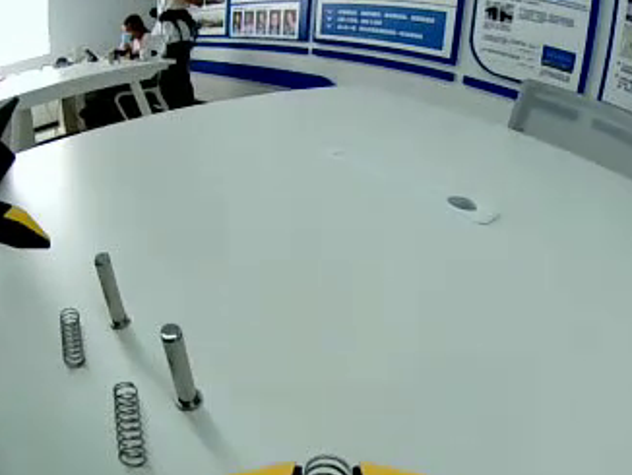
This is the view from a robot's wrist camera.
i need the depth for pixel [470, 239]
around 16.3 inches

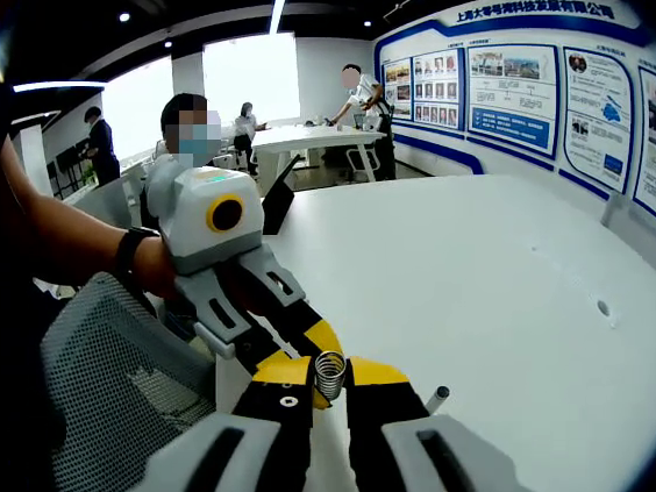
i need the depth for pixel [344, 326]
around 11.2 inches

